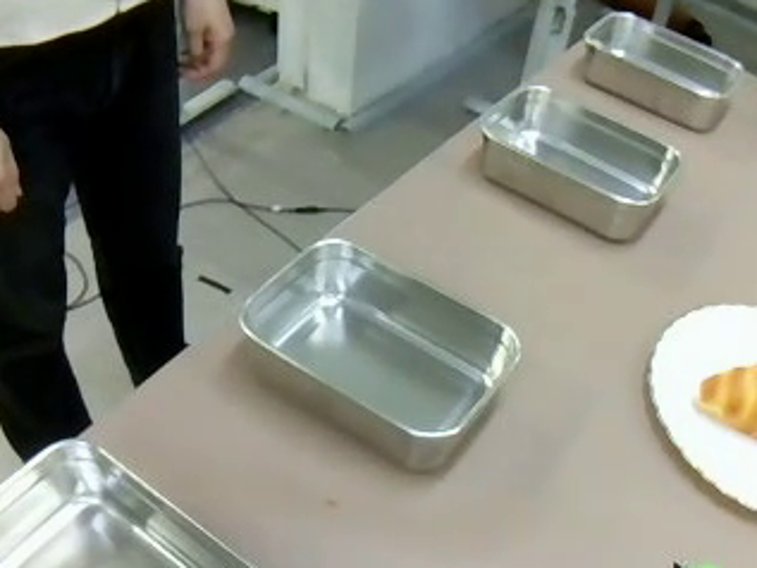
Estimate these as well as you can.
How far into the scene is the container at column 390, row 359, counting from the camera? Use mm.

659 millimetres.

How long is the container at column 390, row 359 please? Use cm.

18.8 centimetres.

